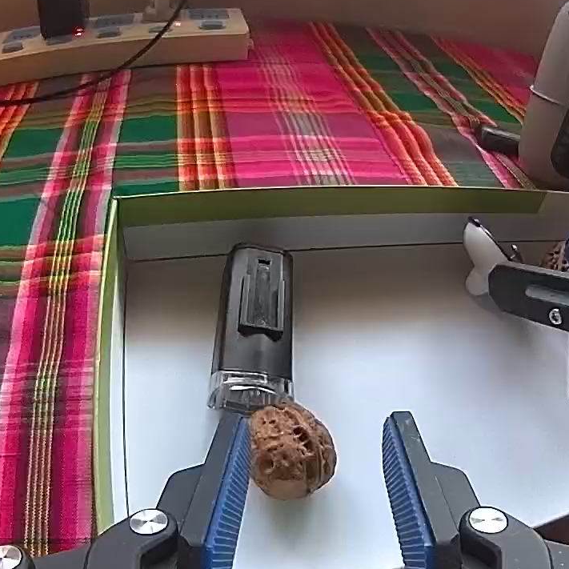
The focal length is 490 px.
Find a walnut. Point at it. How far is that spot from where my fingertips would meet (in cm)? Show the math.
Where the fingertips would meet: at (314, 430), depth ≈ 13.1 cm
Walnut: at (290, 445), depth ≈ 13.5 cm
Ahead = object depth - fingertip depth = 13.5 - 13.1 = 0.4 cm
Right of the fingertips ≈ -0.7 cm
Down from the fingertips ≈ 0.6 cm
Distance = √(ahead² + right² + down²) = √(0.4² + (-0.7)² + 0.6²) = 1.0 cm
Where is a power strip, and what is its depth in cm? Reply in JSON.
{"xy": [206, 34], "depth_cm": 33.7}
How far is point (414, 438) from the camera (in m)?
0.104
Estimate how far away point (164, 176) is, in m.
0.245
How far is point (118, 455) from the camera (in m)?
0.136
